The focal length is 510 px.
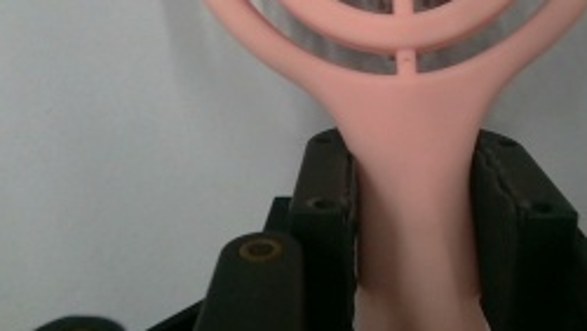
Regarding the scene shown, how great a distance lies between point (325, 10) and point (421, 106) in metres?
0.020

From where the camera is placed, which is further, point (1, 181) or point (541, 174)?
point (1, 181)

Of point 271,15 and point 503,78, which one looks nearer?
point 503,78

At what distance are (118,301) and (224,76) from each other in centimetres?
5.4

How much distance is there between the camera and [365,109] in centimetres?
7.6

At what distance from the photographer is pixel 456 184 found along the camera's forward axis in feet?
0.251

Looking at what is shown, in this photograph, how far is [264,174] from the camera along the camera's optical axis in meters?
0.112

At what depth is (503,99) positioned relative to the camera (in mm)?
106

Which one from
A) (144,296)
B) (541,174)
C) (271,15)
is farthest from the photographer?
(144,296)

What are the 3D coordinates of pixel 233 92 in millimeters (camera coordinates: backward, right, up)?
(-111, -12, 16)

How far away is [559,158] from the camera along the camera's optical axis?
0.106 meters

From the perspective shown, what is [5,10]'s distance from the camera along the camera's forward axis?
11.5 cm

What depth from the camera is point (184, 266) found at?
0.379 feet

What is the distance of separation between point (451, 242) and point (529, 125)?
0.045 meters

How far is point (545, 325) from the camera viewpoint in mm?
67

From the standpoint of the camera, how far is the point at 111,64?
11.3 cm

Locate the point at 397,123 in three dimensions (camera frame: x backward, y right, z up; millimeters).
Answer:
(-76, 16, 6)

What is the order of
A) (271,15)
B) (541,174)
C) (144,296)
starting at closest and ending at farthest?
(541,174)
(271,15)
(144,296)

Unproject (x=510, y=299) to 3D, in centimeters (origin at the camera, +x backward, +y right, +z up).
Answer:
(-6.7, 2.9, -1.8)

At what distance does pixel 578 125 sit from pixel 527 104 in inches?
0.49

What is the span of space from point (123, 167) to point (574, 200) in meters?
0.099

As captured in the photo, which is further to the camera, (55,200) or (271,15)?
(55,200)
